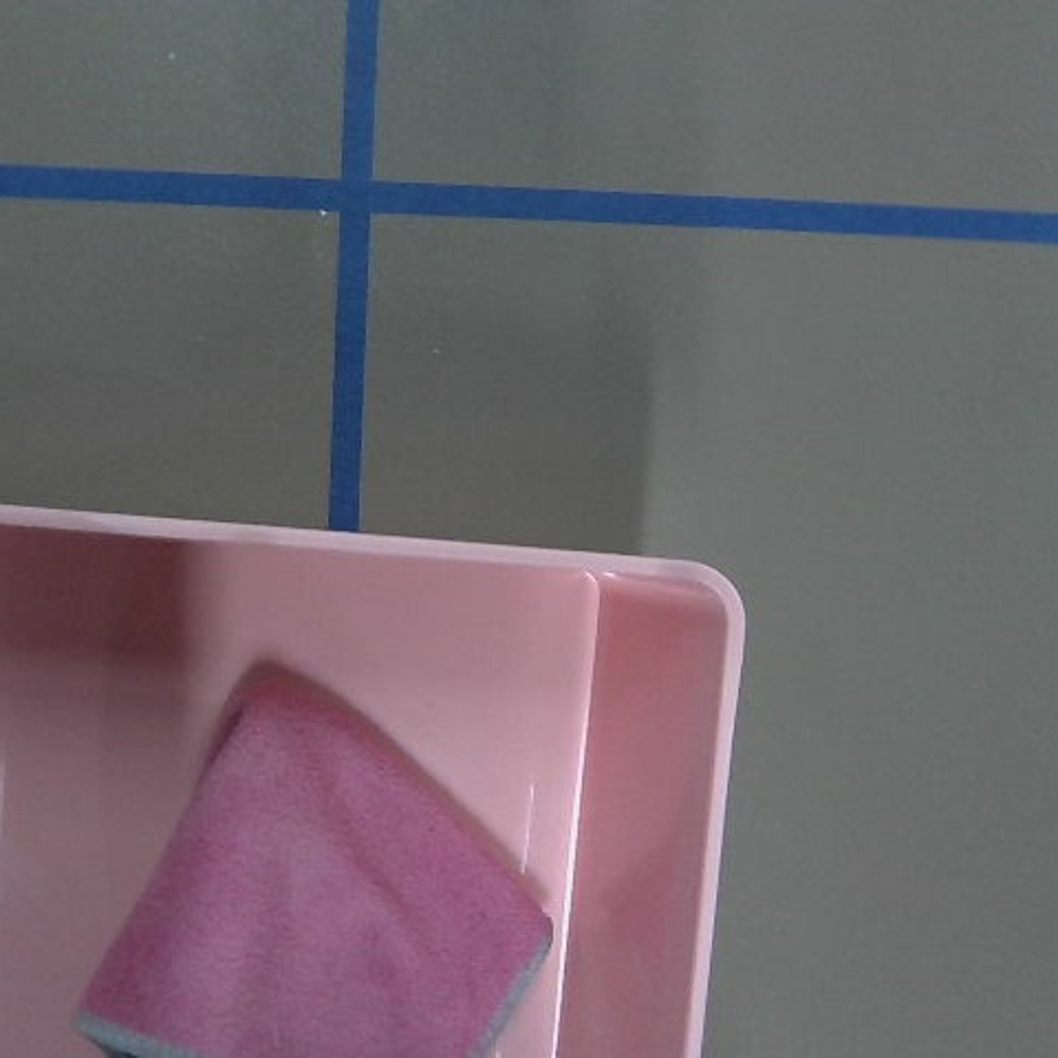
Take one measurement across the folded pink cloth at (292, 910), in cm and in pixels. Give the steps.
True size ~ 12.5 cm
Edges: (167, 847), (508, 1019)
Size in the image = sqrt((508 - 167)**2 + (1019 - 847)**2) = 382 px
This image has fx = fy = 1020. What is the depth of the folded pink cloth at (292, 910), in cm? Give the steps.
Depth = focal length * true size / size in the image = 1020 * 12.5 / 382 = 33.4 cm
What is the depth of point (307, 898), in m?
0.31
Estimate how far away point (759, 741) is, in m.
0.35
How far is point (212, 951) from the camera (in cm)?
29.5
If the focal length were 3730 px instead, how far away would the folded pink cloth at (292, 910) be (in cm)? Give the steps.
Depth = focal length * true size / size in the image = 3730 * 12.5 / 382 = 122.1 cm
